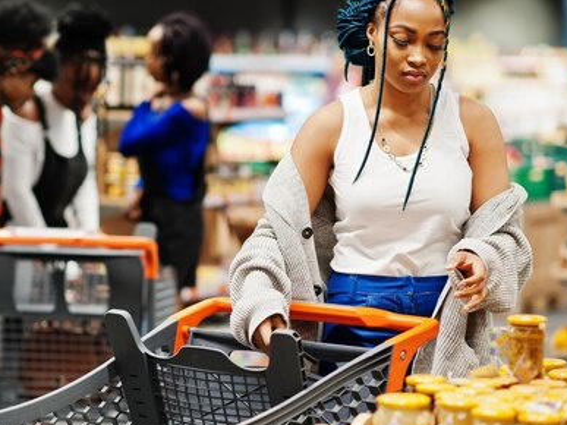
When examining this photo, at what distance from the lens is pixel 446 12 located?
3170mm

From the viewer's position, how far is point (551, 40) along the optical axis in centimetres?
2260

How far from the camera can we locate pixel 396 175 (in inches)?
126

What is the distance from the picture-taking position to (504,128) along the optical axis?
14.1 metres

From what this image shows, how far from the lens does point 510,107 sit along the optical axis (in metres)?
15.5

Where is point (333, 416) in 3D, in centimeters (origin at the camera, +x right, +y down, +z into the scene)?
(9, 36, 275)

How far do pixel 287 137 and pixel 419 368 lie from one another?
25.2 ft

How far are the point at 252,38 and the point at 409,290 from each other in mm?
12747

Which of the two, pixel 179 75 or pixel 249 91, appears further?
pixel 249 91

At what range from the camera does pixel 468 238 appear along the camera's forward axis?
123 inches

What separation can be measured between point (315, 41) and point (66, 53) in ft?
31.3

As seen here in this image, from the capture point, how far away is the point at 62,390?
2831 mm

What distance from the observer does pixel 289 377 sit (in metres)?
2.82

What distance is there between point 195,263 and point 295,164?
12.1 feet

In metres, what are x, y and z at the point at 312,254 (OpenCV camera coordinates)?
(0.06, 0.09, 3.24)

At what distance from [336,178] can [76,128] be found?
264cm

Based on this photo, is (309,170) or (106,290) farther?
(106,290)

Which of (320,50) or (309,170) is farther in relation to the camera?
(320,50)

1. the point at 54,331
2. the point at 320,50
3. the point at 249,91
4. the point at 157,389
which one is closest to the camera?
the point at 157,389

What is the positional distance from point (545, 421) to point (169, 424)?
96 cm

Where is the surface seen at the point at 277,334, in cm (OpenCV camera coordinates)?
(-1, 22, 280)

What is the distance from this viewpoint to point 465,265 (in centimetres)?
303

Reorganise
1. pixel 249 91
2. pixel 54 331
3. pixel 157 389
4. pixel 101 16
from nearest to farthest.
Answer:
pixel 157 389 < pixel 54 331 < pixel 101 16 < pixel 249 91
